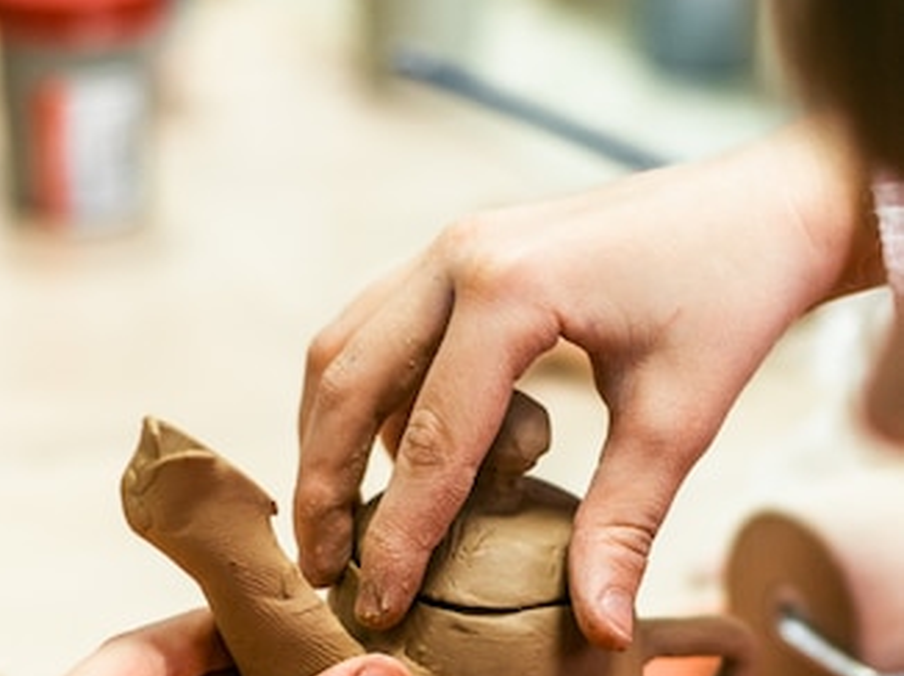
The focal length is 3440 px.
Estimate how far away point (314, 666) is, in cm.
69.7
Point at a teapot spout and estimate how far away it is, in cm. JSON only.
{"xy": [231, 561], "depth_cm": 69.4}
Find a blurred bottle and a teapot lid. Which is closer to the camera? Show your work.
Blurred bottle: at (79, 76), depth ≈ 133.4 cm
Teapot lid: at (503, 547), depth ≈ 71.4 cm
Compare the depths: 71.4 < 133.4
Answer: teapot lid
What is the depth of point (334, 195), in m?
1.396
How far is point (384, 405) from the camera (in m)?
0.737
